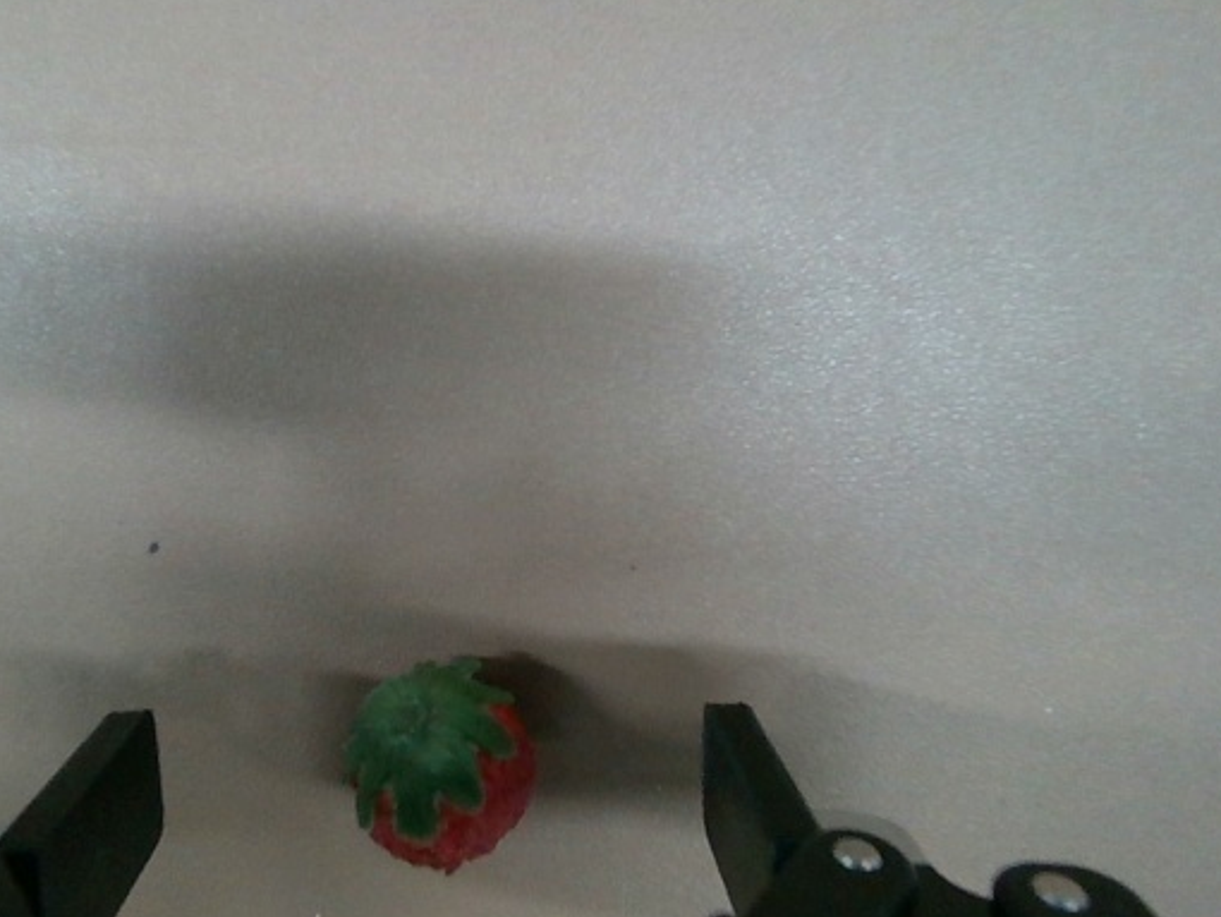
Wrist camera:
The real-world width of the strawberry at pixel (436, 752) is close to 3.1 cm.
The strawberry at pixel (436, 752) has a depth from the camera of 14.4 cm.
